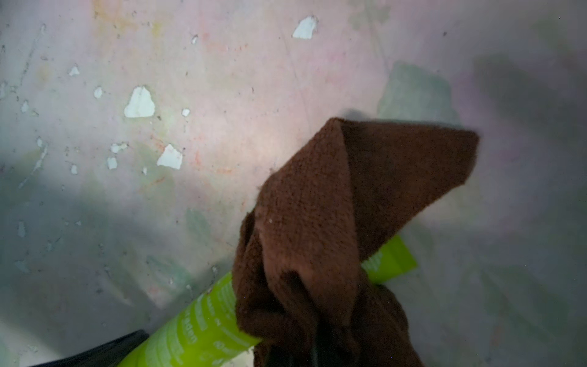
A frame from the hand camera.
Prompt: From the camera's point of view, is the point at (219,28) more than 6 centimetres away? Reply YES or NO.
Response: YES

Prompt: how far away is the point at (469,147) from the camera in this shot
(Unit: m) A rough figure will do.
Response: ~0.08 metres

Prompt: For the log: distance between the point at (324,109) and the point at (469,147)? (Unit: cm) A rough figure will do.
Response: ~6 centimetres

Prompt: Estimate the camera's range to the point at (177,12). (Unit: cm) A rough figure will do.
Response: ~11 centimetres

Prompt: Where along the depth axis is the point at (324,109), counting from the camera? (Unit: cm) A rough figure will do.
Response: ~10 centimetres

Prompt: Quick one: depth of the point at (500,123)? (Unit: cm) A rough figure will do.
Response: ~8 centimetres

